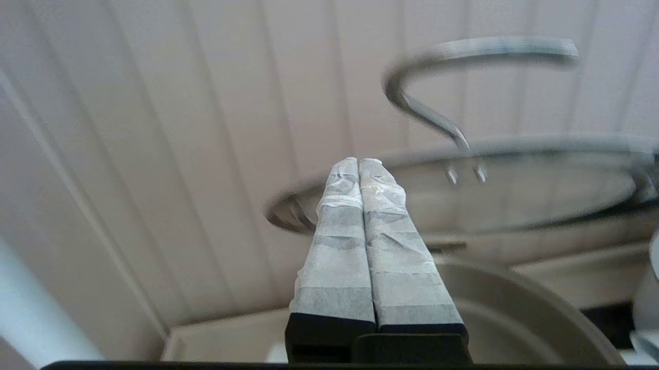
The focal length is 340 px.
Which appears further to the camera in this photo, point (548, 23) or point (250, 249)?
point (250, 249)

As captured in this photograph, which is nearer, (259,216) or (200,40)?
(200,40)

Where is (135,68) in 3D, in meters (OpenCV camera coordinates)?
(-0.216, -0.135, 0.369)

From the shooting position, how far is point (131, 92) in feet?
1.250

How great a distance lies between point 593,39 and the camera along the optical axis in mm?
402

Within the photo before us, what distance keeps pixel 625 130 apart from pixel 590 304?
0.833 feet

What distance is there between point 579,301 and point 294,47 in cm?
52.8

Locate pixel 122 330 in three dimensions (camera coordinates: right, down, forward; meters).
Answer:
(-0.302, 0.205, 0.483)

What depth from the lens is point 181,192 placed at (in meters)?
0.455

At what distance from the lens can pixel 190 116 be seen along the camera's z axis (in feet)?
1.320

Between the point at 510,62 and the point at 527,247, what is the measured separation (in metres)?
0.300

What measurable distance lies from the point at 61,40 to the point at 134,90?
79 millimetres

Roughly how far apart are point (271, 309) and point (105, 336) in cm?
24.0

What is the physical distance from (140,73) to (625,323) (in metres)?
0.694

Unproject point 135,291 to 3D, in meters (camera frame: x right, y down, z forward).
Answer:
(-0.306, 0.159, 0.521)

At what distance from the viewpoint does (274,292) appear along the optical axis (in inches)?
22.31

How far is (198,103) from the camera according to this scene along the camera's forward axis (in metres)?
0.395

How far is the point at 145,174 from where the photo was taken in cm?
43.5

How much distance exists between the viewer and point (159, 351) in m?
0.551

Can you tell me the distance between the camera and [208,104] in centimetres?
39.8

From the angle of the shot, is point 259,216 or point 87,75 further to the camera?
point 259,216
